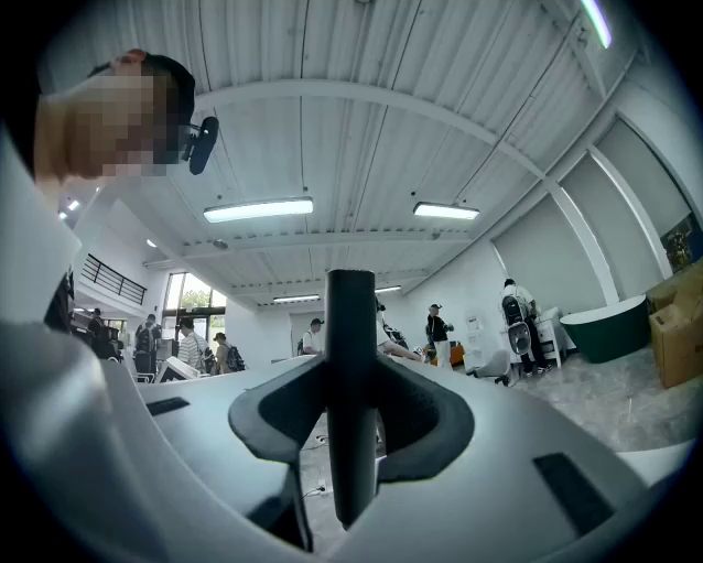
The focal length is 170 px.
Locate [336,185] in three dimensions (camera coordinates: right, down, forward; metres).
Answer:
(-0.174, -1.113, 1.765)

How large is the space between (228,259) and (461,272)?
5.083 meters

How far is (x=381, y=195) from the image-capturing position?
78.94 inches

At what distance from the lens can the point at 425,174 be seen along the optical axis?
68.17 inches

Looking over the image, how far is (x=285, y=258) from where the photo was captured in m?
3.036

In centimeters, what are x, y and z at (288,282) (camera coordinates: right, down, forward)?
(-162.8, 3.3, 412.9)

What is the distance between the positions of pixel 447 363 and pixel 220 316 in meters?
7.153

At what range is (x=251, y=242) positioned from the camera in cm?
226.2

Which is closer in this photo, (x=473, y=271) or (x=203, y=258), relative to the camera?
(x=203, y=258)

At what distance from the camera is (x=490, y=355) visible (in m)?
2.739

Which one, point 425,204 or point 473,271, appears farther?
point 473,271

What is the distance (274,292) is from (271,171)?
3.268 metres

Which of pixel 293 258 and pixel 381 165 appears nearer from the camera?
pixel 381 165

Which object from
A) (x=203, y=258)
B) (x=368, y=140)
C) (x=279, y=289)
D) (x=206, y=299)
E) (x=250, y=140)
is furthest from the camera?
(x=206, y=299)

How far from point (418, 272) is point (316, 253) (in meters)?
3.123

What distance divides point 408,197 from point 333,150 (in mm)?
1213

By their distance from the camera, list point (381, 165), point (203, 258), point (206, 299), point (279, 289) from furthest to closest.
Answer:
1. point (206, 299)
2. point (279, 289)
3. point (203, 258)
4. point (381, 165)

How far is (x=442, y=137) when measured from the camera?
4.143ft

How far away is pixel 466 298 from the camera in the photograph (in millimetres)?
3536

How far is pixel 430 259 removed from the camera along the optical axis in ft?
13.652

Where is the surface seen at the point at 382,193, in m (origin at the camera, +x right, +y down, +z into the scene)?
(0.405, -1.135, 1.970)

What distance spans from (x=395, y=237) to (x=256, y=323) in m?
5.096

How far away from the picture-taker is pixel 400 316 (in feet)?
17.979
